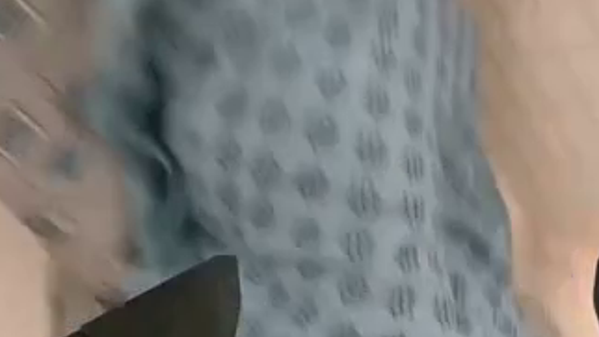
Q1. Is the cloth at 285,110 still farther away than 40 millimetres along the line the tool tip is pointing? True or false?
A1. true

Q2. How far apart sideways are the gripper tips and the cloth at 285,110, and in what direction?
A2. About 3.4 centimetres to the left, I think.

